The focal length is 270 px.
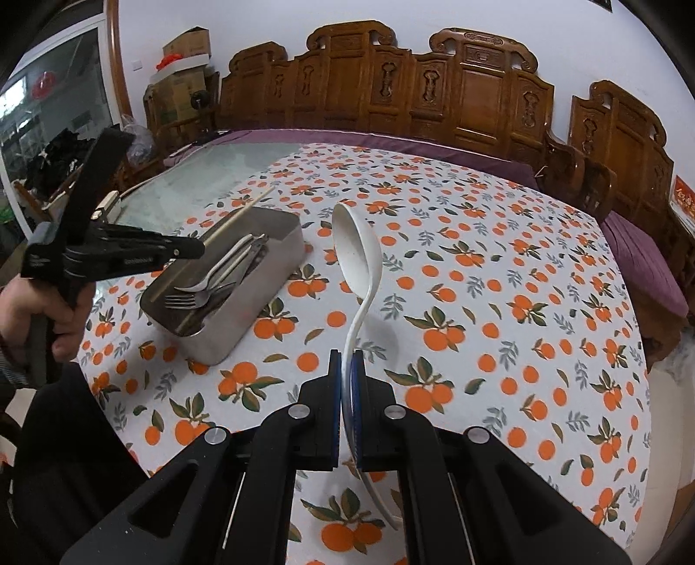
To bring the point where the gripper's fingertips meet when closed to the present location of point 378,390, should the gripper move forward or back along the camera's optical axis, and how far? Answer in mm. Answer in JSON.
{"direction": "back", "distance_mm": 36}

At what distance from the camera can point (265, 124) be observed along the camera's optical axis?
4.714ft

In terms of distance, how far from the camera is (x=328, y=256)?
0.352 metres

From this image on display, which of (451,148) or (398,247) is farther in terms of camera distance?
(451,148)

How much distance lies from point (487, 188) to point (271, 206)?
1.485ft

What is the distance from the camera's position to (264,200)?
47.5cm

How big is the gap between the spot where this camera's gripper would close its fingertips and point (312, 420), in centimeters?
5.4

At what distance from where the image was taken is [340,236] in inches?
7.00

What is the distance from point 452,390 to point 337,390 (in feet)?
0.561

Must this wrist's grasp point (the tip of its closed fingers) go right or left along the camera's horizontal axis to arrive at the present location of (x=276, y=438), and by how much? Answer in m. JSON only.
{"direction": "left", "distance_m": 0.021}

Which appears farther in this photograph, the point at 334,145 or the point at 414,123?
the point at 414,123

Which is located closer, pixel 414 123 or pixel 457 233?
pixel 457 233

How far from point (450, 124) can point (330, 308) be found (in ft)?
3.887

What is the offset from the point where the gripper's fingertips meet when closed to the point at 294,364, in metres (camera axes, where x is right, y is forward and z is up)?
(-0.050, 0.119, -0.032)

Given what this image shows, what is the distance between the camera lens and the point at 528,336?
0.251 metres

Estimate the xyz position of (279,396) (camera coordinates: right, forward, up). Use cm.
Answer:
(-6.0, 22.6, -9.3)

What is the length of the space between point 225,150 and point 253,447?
1.016m

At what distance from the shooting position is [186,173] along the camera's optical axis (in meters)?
0.682

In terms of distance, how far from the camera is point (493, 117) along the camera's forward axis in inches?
34.78

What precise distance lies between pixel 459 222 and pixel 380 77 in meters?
1.148

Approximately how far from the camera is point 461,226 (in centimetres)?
39.4

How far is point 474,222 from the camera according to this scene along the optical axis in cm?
40.2

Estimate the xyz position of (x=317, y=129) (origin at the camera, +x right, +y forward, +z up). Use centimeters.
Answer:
(-15.8, 130.4, 92.3)

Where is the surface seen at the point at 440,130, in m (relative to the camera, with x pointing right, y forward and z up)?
(0.447, 1.035, 0.768)

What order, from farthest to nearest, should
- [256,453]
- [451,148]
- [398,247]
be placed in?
[451,148]
[398,247]
[256,453]

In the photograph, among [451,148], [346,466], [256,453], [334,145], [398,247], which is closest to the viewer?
[256,453]

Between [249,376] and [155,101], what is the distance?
7.043 feet
